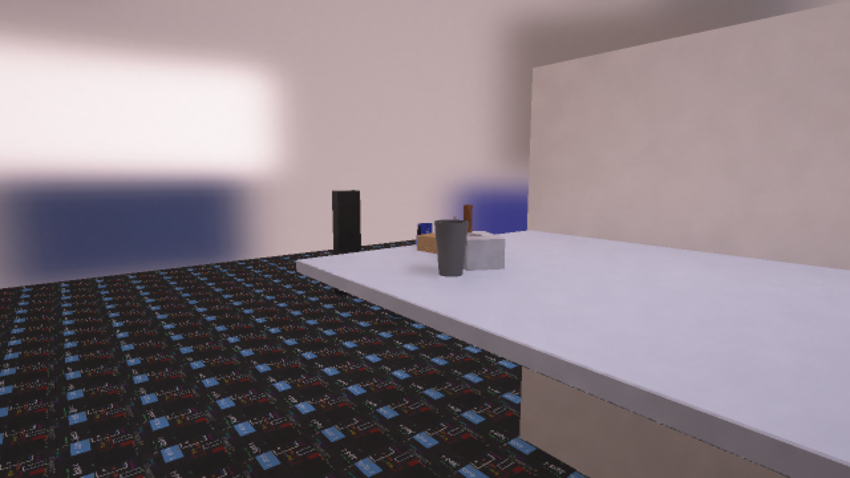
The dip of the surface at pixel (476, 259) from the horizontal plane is 90°.
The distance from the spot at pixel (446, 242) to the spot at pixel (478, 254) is 4.0 inches.
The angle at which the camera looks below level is 9°.
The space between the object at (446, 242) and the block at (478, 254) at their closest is 0.7 inches.
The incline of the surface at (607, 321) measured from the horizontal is 0°.
